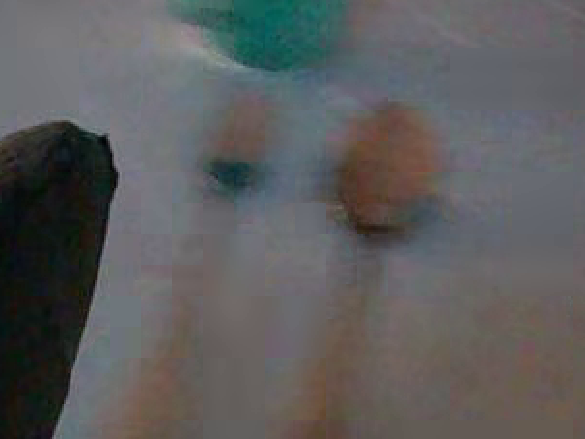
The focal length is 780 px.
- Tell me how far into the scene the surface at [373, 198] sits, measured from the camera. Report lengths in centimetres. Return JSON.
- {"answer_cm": 26.4}
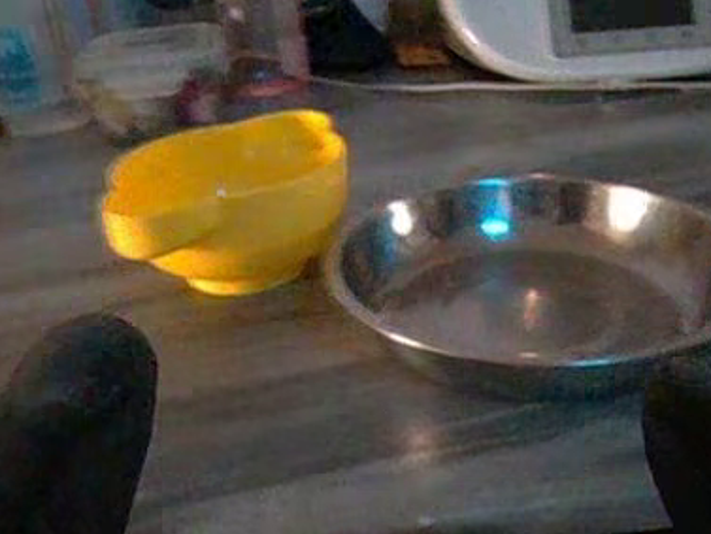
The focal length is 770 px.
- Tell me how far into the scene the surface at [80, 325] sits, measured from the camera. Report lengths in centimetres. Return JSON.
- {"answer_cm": 9.1}
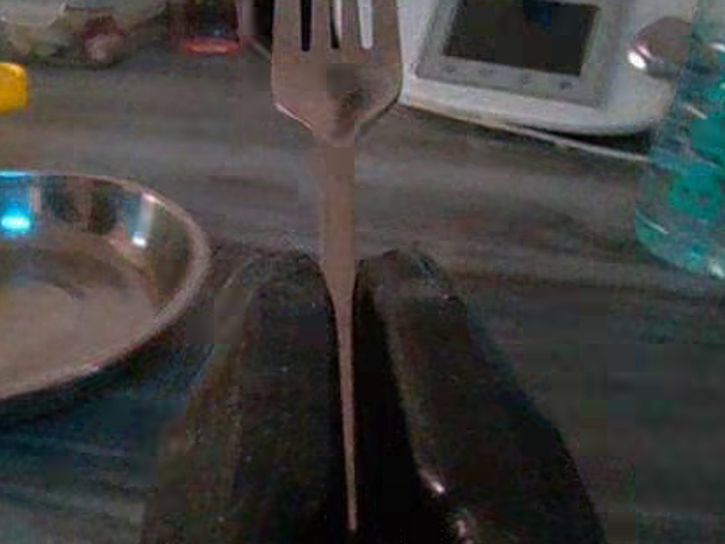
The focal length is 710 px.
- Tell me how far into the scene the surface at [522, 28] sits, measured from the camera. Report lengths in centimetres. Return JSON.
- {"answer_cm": 46.7}
